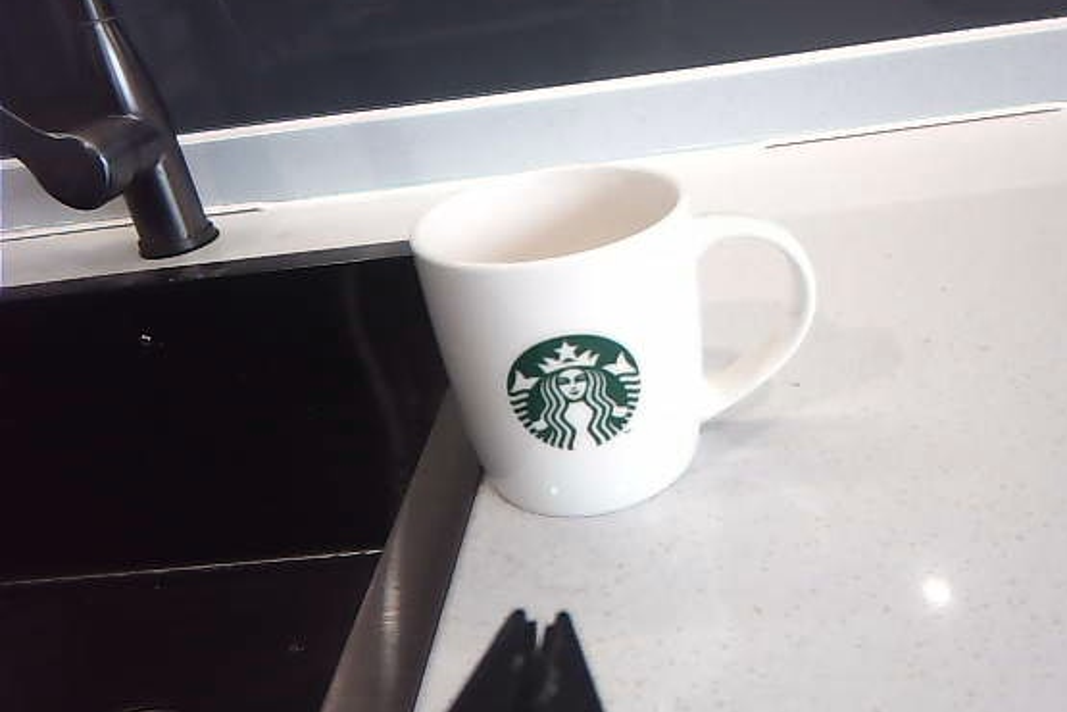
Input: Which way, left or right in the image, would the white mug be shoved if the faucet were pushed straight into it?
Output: right
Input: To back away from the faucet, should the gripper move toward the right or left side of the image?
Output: right
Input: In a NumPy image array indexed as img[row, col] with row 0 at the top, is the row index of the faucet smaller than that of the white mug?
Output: yes
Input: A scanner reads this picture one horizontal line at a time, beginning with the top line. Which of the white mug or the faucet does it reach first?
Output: the faucet
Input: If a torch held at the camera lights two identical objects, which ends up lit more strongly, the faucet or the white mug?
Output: the white mug
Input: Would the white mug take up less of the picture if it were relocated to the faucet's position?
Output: yes
